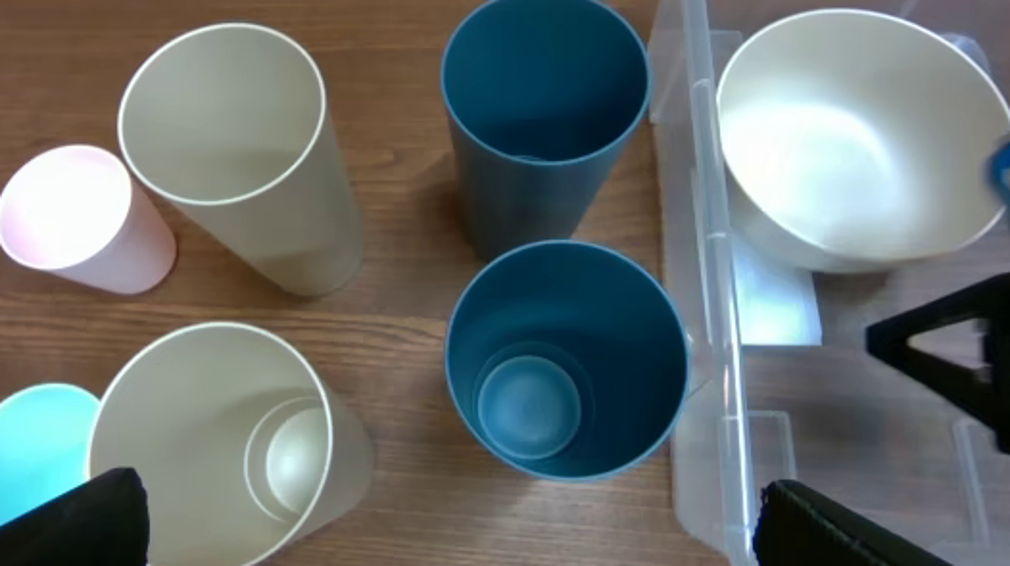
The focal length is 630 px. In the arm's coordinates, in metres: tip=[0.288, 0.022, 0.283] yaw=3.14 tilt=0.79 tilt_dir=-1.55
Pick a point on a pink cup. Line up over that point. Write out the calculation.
Pink cup: pixel (81, 229)
Where the gripper would land: (465, 499)
Gap right in the picture ≈ -0.226 m
Gap up in the picture ≈ 0.148 m
Picture right, in the arm's axes = (cos(yaw), sin(yaw)) = (cos(3.14), sin(3.14)) = (-1.000, 0.002)
Picture up, in the arm's axes = (-sin(yaw), cos(yaw)) = (-0.002, -1.000)
Move = gap right × picture right + gap up × picture up = -0.226 × (-1.000, 0.002) + 0.148 × (-0.002, -1.000) = (0.226, -0.148) m
New position = tip + move = (0.288, 0.022) + (0.226, -0.148) = (0.514, -0.126) m
Distance to move = √(0.226² + (-0.148)²) = 0.270 m
Lined up before moving (within 0.02 m)? 0.270 ≥ 0.02, so no
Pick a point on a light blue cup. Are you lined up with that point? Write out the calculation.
Light blue cup: pixel (25, 453)
Where the gripper would land: (465, 499)
Gap right in the picture ≈ -0.238 m
Gap up in the picture ≈ 0.021 m
Picture right, in the arm's axes = (cos(yaw), sin(yaw)) = (cos(3.14), sin(3.14)) = (-1.000, 0.002)
Picture up, in the arm's axes = (-sin(yaw), cos(yaw)) = (-0.002, -1.000)
Move = gap right × picture right + gap up × picture up = -0.238 × (-1.000, 0.002) + 0.021 × (-0.002, -1.000) = (0.238, -0.021) m
New position = tip + move = (0.288, 0.022) + (0.238, -0.021) = (0.526, 0.001) m
Distance to move = √(0.238² + (-0.021)²) = 0.239 m
Lined up (within 0.02 m)? 0.239 ≥ 0.02, so no
